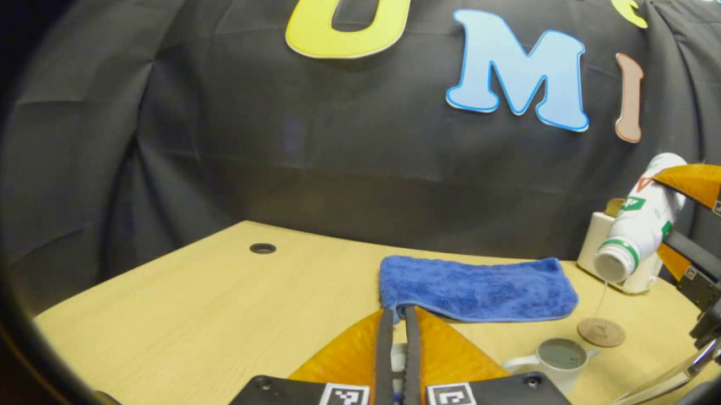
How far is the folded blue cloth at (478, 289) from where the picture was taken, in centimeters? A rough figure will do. 38
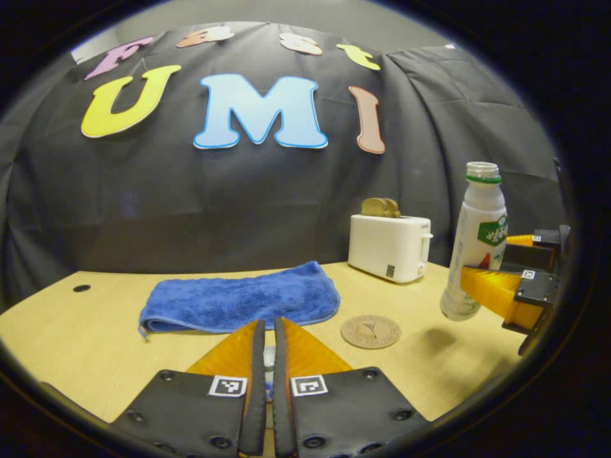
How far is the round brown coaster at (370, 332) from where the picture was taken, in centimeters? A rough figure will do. 24
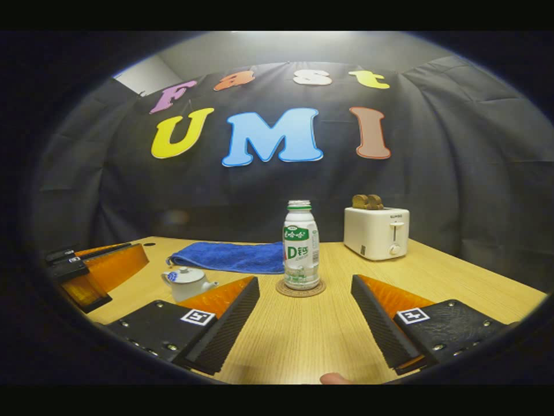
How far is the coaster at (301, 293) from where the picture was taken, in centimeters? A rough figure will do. 26
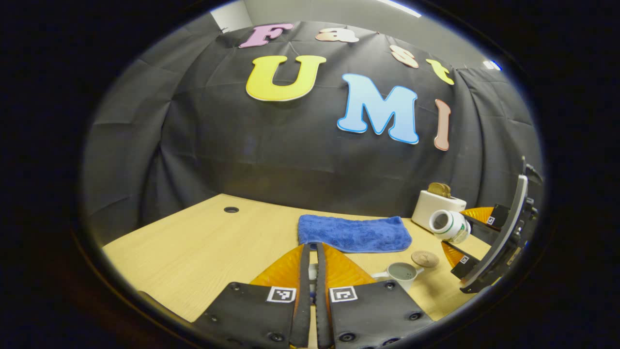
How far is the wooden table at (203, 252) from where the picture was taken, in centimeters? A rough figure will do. 23
